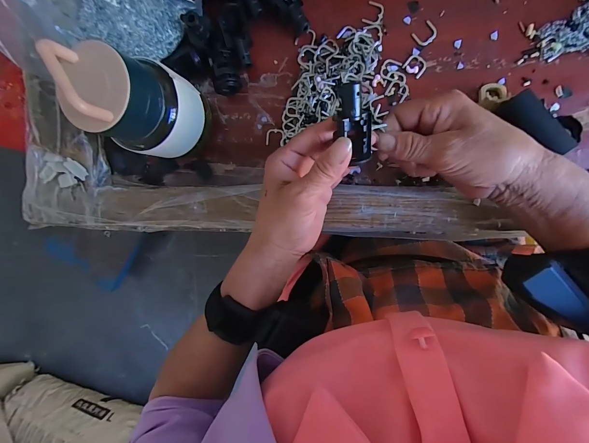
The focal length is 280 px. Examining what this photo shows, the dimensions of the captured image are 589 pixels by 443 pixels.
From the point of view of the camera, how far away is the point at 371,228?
269 mm

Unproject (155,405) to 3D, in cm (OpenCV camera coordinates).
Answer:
(-11.9, 15.8, 24.1)

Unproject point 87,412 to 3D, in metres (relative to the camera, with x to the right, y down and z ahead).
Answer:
(-0.825, 0.761, 1.117)

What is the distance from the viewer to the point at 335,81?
0.269 meters

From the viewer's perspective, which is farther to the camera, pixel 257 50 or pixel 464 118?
pixel 257 50

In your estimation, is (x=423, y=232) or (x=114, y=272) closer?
(x=423, y=232)

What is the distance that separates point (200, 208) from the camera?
289mm

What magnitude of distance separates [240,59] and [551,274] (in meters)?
0.310

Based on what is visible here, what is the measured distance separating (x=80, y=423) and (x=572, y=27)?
1.642 meters

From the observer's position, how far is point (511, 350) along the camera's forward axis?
0.132 m

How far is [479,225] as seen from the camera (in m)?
0.256

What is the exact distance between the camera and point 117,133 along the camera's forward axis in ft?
0.690

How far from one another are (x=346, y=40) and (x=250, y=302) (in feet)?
0.845

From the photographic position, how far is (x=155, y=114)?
219mm

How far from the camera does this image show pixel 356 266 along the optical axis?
0.327m

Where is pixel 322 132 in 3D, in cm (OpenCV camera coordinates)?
(2.1, -6.6, 20.8)

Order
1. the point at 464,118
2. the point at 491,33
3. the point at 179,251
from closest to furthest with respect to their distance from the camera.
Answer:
1. the point at 464,118
2. the point at 491,33
3. the point at 179,251

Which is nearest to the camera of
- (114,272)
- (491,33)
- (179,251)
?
(491,33)

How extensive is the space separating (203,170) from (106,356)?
1.362 metres

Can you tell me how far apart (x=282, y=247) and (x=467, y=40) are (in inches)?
9.97

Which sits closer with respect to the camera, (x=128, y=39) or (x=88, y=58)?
(x=88, y=58)

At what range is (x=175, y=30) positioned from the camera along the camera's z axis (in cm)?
26.3

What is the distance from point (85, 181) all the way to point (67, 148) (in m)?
0.036
